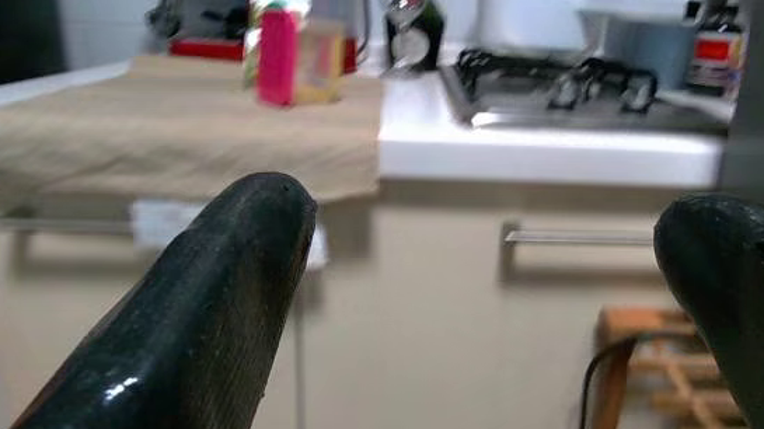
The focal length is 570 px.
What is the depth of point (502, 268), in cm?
54.0
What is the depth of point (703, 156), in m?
0.506
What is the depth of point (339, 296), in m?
0.537
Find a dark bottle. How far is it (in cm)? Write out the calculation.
Location: (719, 35)
Opposite edges: (708, 94), (727, 6)
Size in pixels = √((727 - 708)² + (94 - 6)²) = 90 px
True size ≈ 13.3 cm
Distance from the camera = focal length · true size / size in pixels = 570 · 13.3 / 90 = 84.2 cm
